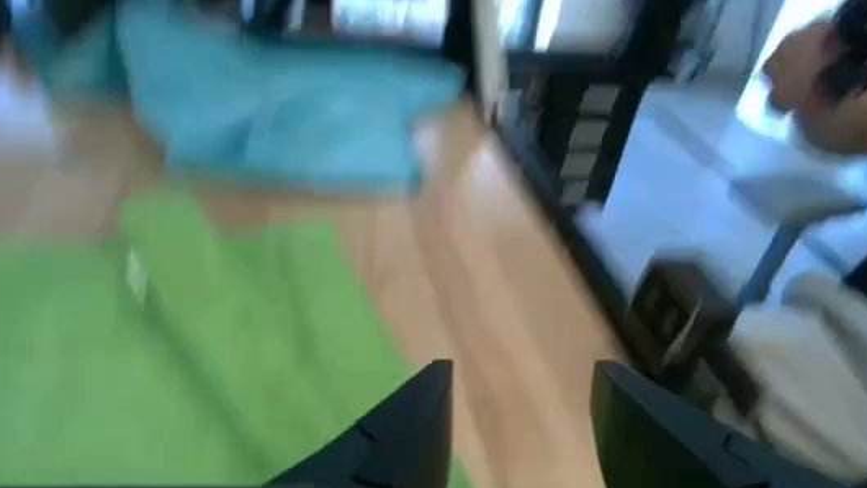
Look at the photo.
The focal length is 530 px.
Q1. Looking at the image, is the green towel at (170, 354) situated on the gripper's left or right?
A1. left

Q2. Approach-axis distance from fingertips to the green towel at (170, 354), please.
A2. roughly 0.132 m

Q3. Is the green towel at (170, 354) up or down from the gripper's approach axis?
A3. down

